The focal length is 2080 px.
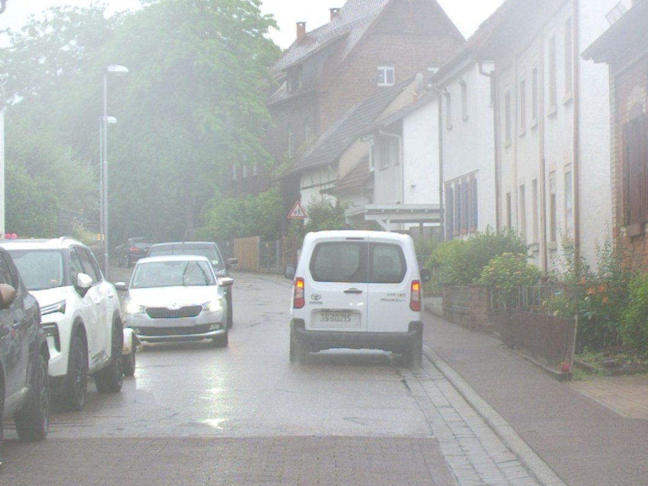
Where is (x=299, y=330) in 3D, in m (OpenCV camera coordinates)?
(-0.32, 1.12, 26.72)

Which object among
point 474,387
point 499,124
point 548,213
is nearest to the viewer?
point 474,387

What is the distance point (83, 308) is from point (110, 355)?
1177mm

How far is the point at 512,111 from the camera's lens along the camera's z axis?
196 feet

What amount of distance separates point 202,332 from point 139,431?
14003 mm

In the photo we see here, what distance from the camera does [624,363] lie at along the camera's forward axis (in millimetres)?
25684

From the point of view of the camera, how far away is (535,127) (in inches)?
1924

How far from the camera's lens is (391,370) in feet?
89.8

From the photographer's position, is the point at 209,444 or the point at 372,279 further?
the point at 372,279

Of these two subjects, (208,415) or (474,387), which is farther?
(474,387)

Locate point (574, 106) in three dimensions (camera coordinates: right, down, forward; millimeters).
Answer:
(5015, -2722, 41702)

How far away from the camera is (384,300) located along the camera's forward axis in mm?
26881

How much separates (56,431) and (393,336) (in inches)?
421

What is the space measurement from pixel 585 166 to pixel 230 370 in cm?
1328

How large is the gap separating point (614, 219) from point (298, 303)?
36.1 ft

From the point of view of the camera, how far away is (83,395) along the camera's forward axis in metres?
19.4

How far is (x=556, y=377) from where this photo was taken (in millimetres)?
24613

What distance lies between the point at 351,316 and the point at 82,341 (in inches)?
318

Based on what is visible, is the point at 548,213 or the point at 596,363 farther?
the point at 548,213

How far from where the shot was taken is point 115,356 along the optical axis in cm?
2113

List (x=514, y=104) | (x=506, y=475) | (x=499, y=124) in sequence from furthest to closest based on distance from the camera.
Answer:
(x=499, y=124)
(x=514, y=104)
(x=506, y=475)

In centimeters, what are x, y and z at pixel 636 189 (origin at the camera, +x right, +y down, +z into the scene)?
(486, -82, 3232)

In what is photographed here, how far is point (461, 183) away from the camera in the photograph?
2637 inches
